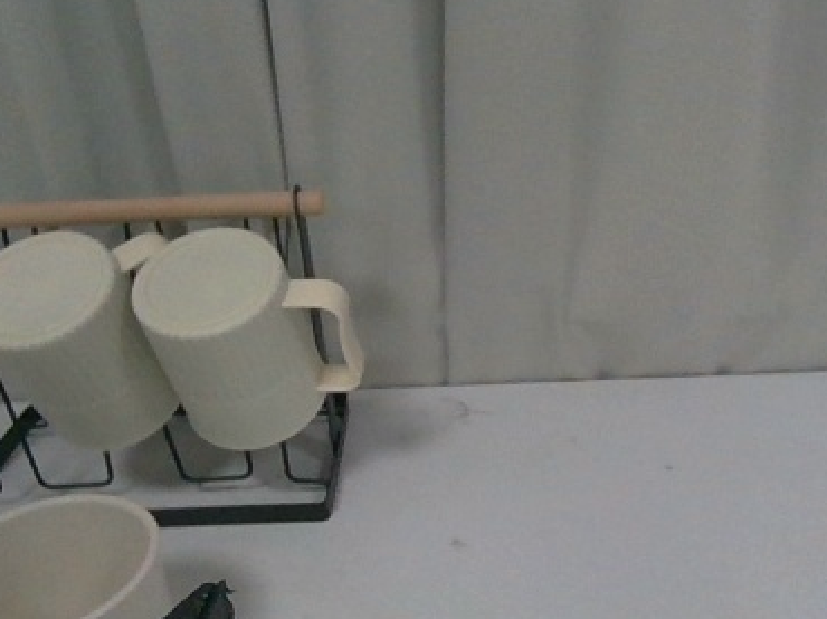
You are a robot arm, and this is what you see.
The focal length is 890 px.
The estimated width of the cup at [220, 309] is 95 mm.
